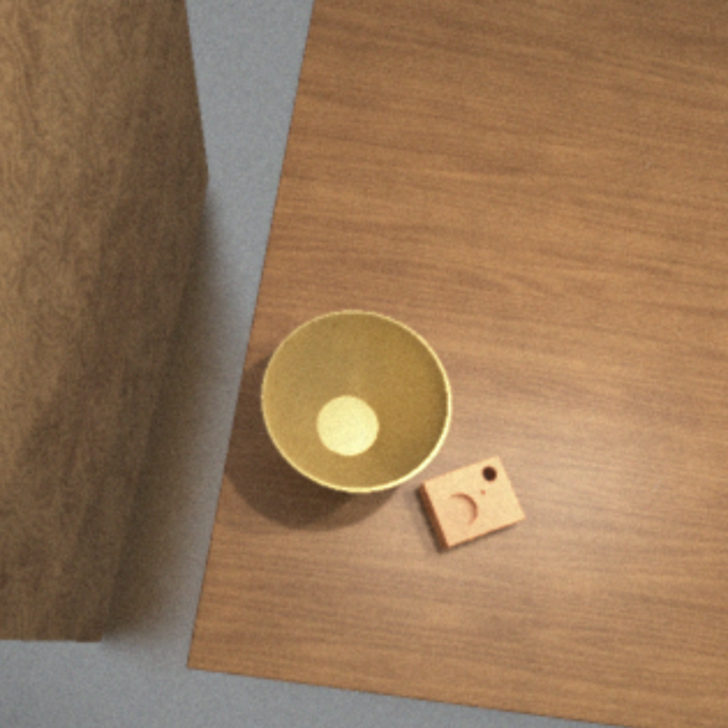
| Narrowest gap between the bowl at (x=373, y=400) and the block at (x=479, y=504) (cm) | 3.1 centimetres |
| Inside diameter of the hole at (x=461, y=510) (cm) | 3.2 centimetres |
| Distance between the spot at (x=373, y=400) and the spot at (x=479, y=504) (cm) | 14.3 centimetres |
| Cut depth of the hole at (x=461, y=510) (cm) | 0.9 centimetres |
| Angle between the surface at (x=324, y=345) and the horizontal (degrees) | 62 deg |
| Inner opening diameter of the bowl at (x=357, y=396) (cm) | 16.2 centimetres |
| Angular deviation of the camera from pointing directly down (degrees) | 23 deg |
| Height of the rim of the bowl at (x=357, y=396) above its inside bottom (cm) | 8.7 centimetres |
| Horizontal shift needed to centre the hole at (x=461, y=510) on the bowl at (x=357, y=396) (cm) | 13.4 centimetres |
